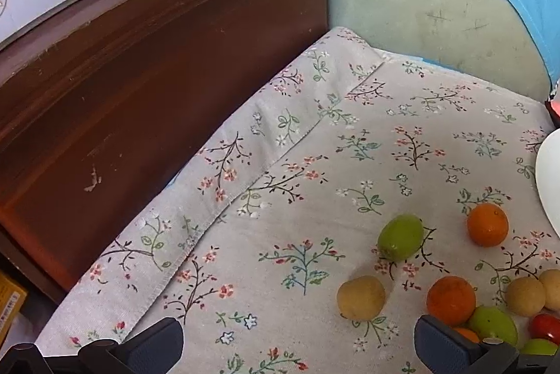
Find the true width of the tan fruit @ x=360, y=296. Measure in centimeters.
2.9 centimeters
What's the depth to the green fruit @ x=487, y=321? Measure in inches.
7.7 inches
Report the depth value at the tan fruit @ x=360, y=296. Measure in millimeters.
217 millimeters
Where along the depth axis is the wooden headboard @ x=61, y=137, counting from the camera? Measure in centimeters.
17.8 centimeters
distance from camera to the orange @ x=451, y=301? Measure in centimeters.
20.6 centimeters
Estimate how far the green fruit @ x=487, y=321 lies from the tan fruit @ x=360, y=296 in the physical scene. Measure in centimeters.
8.0 centimeters
